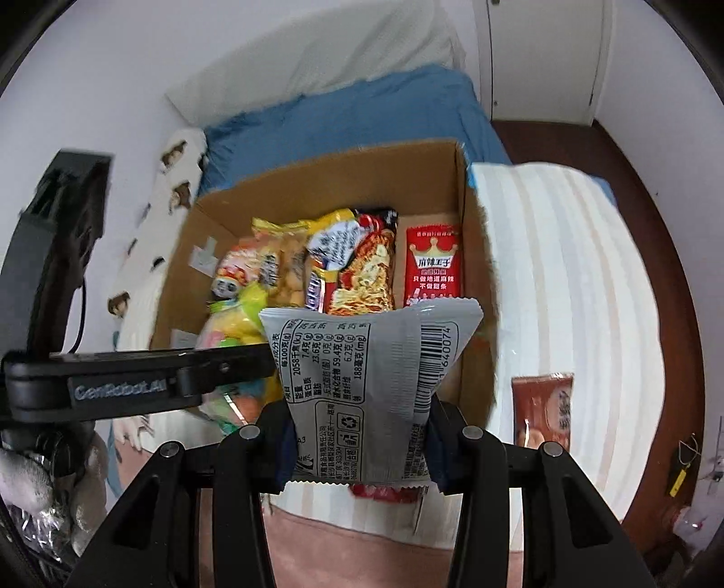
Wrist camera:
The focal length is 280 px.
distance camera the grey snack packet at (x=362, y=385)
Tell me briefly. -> I'd say 9 centimetres.
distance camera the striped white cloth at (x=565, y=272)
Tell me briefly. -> I'd say 26 centimetres.
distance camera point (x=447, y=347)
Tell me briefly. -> I'd say 9 centimetres.
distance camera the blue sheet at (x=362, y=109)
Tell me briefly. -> I'd say 91 centimetres.
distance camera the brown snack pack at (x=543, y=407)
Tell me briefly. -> I'd say 23 centimetres.
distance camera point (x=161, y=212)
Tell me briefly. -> I'd say 94 centimetres.
